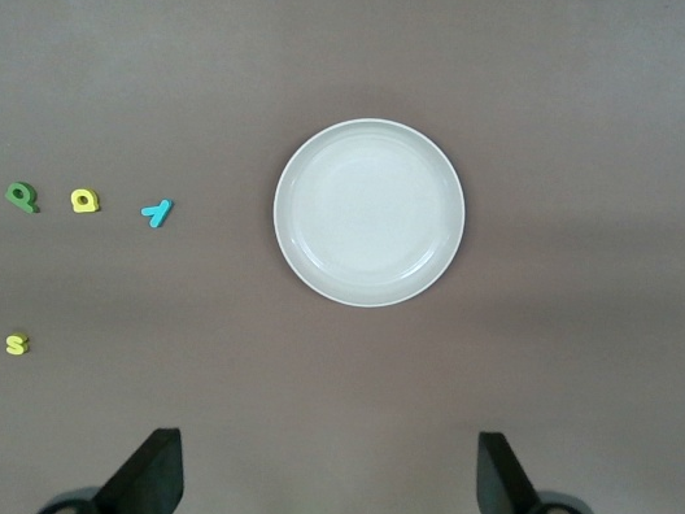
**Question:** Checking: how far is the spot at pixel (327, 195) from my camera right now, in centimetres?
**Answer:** Roughly 53.6 centimetres.

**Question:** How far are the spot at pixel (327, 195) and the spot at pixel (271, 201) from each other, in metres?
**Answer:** Roughly 0.062 metres.

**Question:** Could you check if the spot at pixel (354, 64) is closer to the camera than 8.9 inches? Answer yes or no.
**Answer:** No.

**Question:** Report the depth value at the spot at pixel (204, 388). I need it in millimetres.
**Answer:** Roughly 616 millimetres.

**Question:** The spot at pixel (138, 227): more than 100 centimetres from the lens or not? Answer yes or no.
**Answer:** No.

